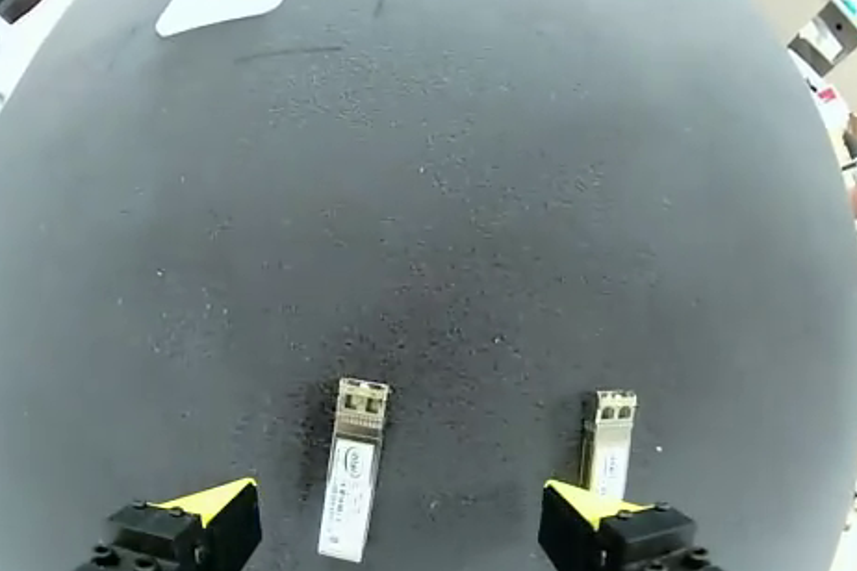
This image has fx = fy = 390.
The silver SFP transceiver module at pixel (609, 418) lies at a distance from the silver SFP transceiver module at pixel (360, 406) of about 8 cm.
